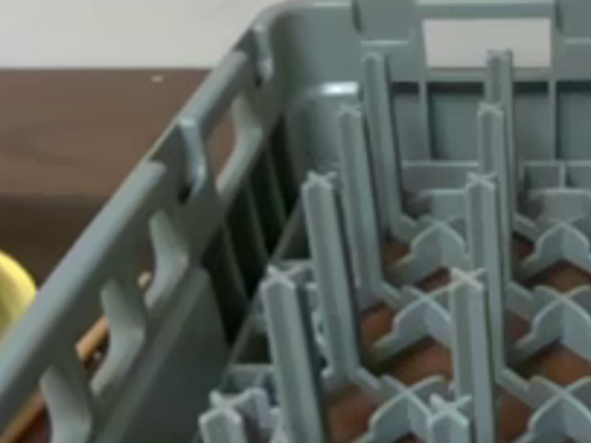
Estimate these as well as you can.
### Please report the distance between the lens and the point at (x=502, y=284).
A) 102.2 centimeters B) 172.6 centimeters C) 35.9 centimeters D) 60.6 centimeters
C

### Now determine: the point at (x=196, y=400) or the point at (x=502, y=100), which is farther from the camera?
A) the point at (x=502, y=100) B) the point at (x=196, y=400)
A

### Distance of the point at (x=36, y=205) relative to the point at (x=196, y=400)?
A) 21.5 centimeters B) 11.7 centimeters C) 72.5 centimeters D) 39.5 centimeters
A

